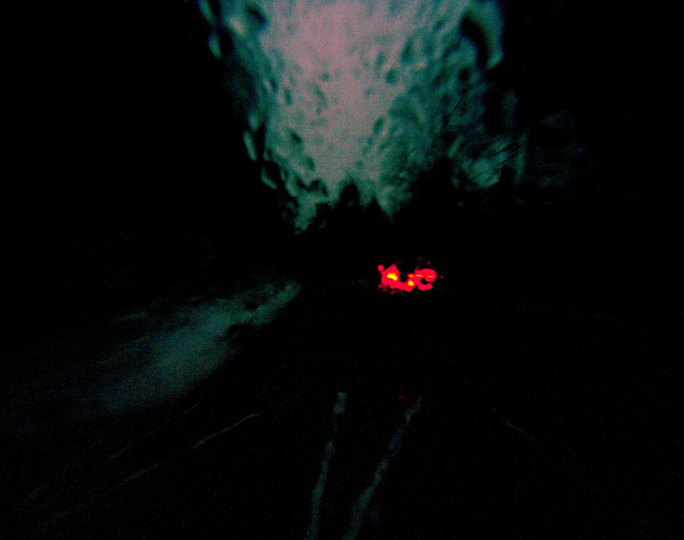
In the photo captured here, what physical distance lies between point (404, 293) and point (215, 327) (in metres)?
5.72

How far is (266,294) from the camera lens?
1292 centimetres

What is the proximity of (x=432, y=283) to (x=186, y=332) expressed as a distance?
7057mm

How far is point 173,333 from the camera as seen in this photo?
5.04m

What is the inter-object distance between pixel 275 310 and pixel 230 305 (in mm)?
2228

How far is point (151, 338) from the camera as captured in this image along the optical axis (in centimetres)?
450

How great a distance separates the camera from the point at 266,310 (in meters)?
9.84

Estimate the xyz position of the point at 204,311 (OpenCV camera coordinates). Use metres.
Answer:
(-3.82, 1.06, 6.63)

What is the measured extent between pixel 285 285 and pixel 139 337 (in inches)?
676

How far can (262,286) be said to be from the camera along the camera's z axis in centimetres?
1412

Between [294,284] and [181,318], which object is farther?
[294,284]

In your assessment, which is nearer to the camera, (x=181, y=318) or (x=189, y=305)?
(x=181, y=318)

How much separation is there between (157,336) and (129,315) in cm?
62

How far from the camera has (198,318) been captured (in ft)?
20.0

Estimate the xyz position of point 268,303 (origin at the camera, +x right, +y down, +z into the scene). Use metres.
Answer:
(-3.55, 1.47, 11.38)

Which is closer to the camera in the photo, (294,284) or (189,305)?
(189,305)

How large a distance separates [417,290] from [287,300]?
7.22m

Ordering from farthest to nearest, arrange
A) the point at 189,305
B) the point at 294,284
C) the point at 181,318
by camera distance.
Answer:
the point at 294,284
the point at 189,305
the point at 181,318

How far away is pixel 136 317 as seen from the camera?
4.69 meters

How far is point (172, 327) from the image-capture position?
16.9ft

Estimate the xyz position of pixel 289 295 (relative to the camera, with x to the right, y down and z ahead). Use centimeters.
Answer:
(-357, 150, 1605)

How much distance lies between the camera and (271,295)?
1355 cm

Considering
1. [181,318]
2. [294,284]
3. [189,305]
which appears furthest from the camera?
[294,284]
